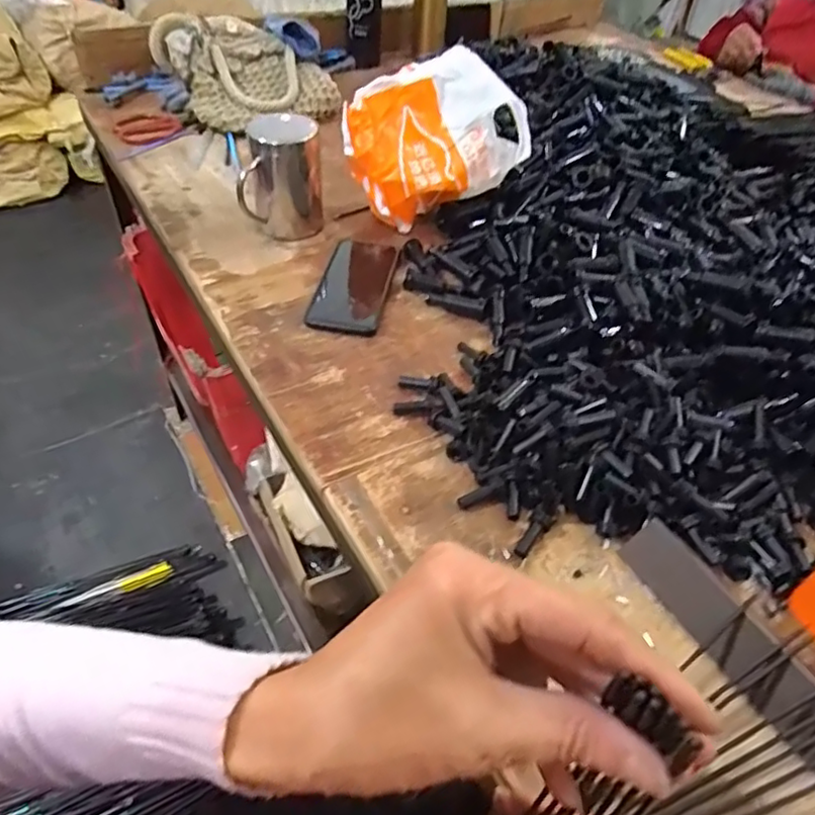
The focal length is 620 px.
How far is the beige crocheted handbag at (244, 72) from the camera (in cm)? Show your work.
Edge pixels: (157, 66), (328, 74)
Physical size ≈ 26.7 cm
Apparent size = √((328 - 157)² + (74 - 66)²) = 171 px
Depth = focal length × physical size / apparent size = 620 × 26.7 / 171 = 96.8 cm
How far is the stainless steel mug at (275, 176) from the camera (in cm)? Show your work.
Edge pixels: (279, 113), (279, 240)
Physical size ≈ 14.8 cm
Apparent size = 240 - 113 = 127 px
Depth = focal length × physical size / apparent size = 620 × 14.8 / 127 = 72.3 cm
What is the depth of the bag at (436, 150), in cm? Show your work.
Edge pixels: (352, 176), (514, 92)
Physical size ≈ 21.0 cm
Apparent size = √((514 - 352)² + (176 - 92)²) = 182 px
Depth = focal length × physical size / apparent size = 620 × 21.0 / 182 = 71.5 cm
